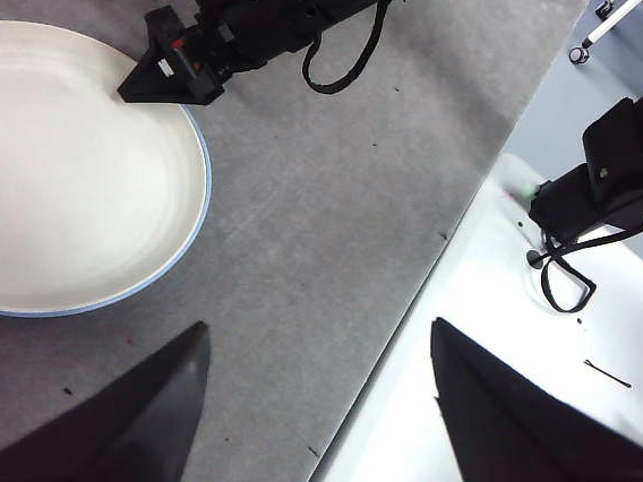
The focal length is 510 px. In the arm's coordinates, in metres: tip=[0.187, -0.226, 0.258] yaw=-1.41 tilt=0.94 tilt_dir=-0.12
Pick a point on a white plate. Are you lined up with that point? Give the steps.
White plate: at (83, 187)
Spot straight below the gripper: (189, 445)
Offset right in the image ≈ -0.090 m
Offset up in the image ≈ 0.149 m
Image right, in the arm's axes = (cos(yaw), sin(yaw)) = (cos(-1.41), sin(-1.41)) = (0.160, -0.987)
Image up, in the arm's axes = (-sin(yaw), cos(yaw)) = (0.987, 0.160)
Move = offset right × image right + offset up × image up = -0.090 × (0.160, -0.987) + 0.149 × (0.987, 0.160) = (0.133, 0.113) m
New position = tip + move = (0.187, -0.226) + (0.133, 0.113) = (0.320, -0.113) m
Distance to move = √(0.133² + 0.113²) = 0.175 m
Lined up (within 0.02 m)? 0.175 ≥ 0.02, so no
